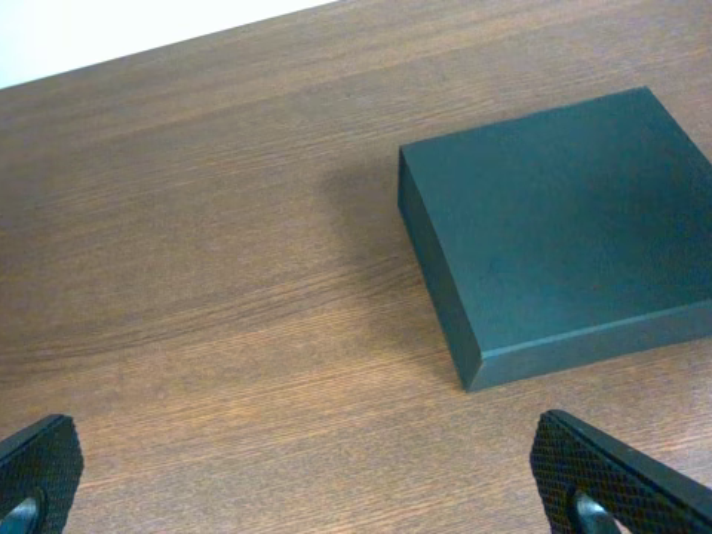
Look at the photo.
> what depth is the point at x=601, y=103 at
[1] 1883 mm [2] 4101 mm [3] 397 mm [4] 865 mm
3
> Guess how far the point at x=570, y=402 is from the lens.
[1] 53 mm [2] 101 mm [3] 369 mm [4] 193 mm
3
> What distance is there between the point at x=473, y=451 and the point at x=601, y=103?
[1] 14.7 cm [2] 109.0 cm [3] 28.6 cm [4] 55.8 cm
3
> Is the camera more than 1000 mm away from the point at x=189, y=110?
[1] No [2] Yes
1
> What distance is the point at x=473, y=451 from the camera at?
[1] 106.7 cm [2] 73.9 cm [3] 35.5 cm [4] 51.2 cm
3
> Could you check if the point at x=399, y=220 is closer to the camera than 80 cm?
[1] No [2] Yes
2
